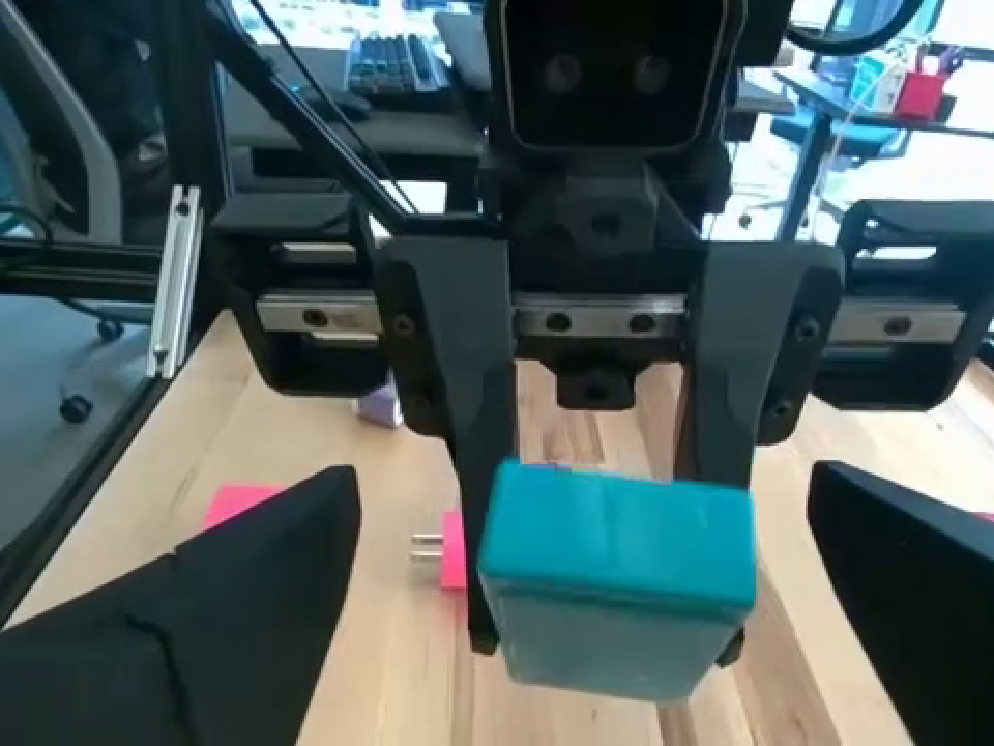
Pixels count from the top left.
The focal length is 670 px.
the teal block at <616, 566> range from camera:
8.6 centimetres
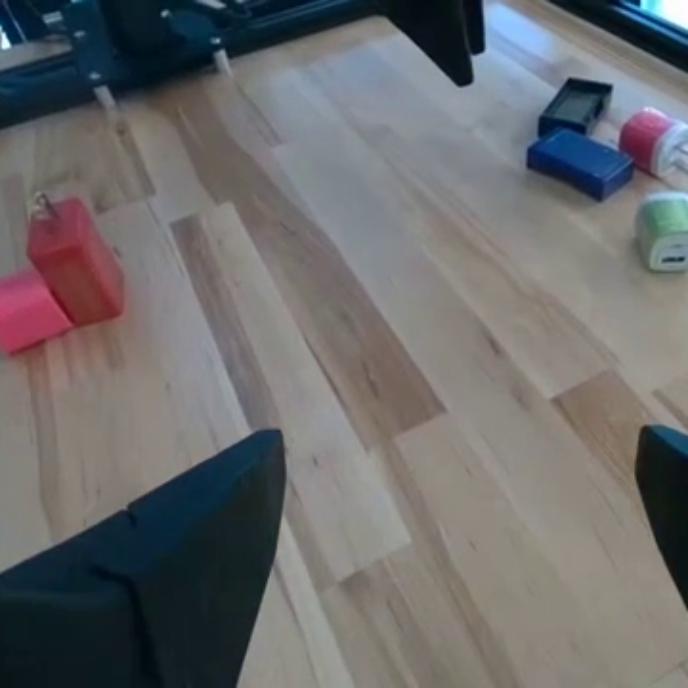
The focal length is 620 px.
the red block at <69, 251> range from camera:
32.5 centimetres
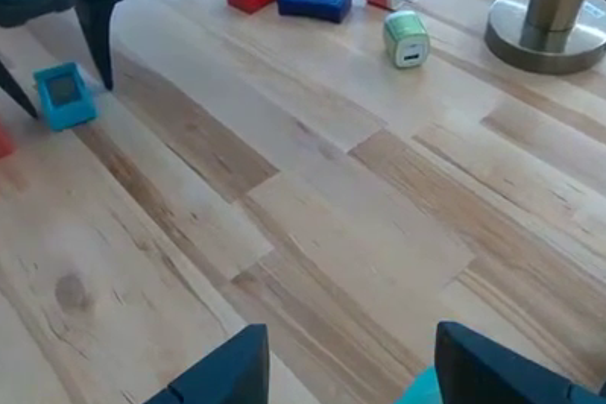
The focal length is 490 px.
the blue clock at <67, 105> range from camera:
37.0 centimetres
